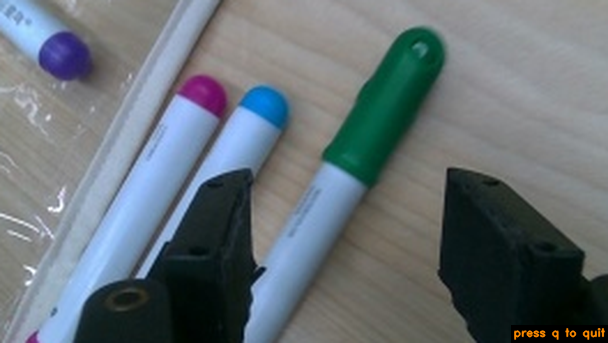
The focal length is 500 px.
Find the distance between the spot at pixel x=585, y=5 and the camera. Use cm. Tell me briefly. 14.6 cm.
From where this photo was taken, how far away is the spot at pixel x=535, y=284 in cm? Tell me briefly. It's about 7.0 cm away.
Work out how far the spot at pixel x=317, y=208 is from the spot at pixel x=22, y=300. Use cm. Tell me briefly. ~9.7 cm
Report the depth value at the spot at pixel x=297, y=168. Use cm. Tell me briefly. Roughly 15.2 cm from the viewpoint.
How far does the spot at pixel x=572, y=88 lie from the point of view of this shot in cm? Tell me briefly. 14.3 cm from the camera.
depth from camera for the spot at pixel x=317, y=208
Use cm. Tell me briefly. About 13.7 cm.
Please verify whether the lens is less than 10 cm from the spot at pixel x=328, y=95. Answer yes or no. No
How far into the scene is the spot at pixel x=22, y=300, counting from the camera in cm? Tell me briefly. It's about 15.4 cm away.
